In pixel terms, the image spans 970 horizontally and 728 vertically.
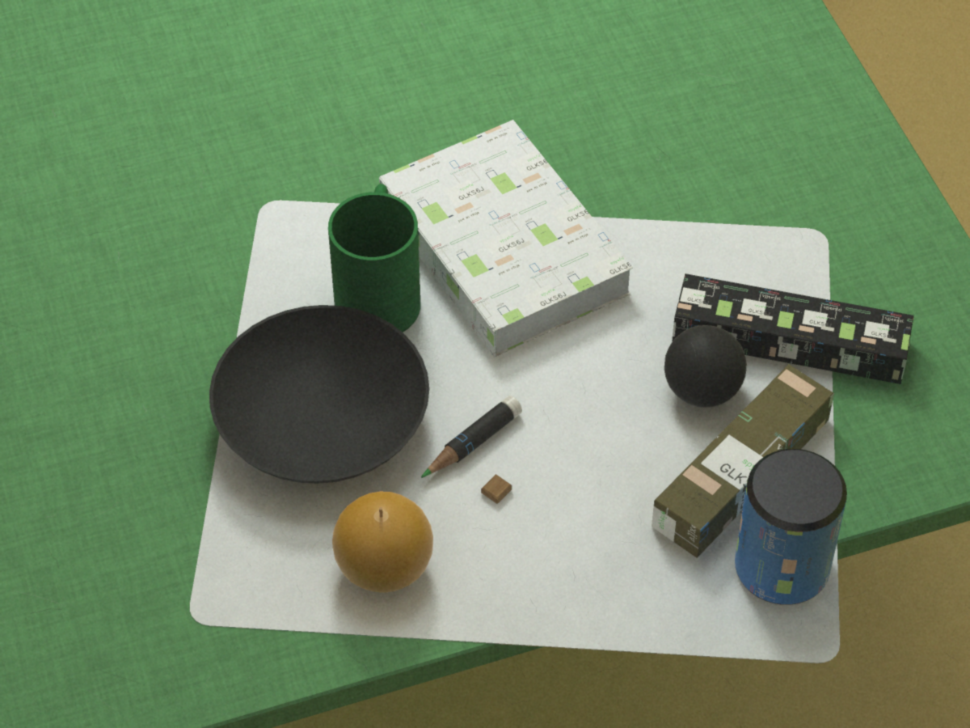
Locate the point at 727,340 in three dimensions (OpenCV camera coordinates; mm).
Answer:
(194, -18, 1815)

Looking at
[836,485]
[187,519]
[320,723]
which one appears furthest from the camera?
[320,723]

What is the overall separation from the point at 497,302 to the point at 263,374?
0.202 metres

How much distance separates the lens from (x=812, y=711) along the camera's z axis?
8.056 feet

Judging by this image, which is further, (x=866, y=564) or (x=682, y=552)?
(x=866, y=564)

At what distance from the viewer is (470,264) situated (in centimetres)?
190.0

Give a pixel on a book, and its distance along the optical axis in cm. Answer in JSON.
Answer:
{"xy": [508, 238], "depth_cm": 191.7}

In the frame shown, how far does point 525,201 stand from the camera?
76.50 inches

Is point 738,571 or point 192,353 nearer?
point 738,571

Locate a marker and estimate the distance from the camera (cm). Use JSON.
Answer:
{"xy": [476, 433], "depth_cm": 181.6}

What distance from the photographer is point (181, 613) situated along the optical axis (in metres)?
1.735

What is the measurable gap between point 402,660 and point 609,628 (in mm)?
160

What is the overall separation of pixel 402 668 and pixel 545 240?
41.0 centimetres

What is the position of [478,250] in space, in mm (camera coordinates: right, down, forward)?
(-6, -96, 1909)

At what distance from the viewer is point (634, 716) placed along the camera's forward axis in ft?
8.044

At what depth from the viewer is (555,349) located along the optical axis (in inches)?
74.39

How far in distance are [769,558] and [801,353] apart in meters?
0.238

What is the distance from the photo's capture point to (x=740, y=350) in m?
1.822

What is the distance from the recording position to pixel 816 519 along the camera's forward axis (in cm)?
165.4
